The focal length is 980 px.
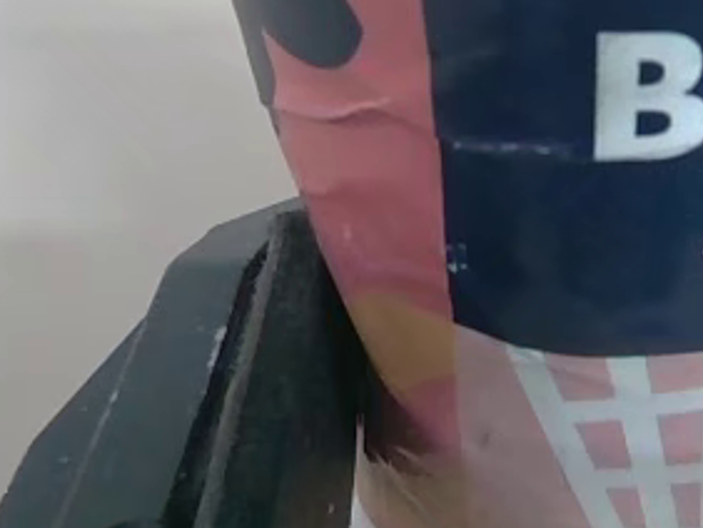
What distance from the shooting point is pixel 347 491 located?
8.6 centimetres

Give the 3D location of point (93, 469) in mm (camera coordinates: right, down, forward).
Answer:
(-15, 12, 63)

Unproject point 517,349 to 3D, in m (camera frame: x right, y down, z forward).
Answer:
(0.011, 0.006, 0.065)

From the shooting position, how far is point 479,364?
6.8 centimetres

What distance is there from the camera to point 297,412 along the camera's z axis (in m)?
0.070

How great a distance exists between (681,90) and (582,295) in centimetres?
1.5

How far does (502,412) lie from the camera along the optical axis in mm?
70

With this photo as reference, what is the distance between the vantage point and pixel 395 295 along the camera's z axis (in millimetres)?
68

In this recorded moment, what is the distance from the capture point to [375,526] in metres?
0.096

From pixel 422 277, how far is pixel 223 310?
1.5 centimetres

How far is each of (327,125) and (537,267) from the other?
0.051 ft

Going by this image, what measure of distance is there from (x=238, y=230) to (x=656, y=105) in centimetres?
3.8

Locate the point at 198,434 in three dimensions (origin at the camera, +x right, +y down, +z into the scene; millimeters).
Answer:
(-9, 10, 64)

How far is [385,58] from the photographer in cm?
5.6

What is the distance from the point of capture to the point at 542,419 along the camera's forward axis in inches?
2.72

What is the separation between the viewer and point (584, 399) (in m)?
0.067
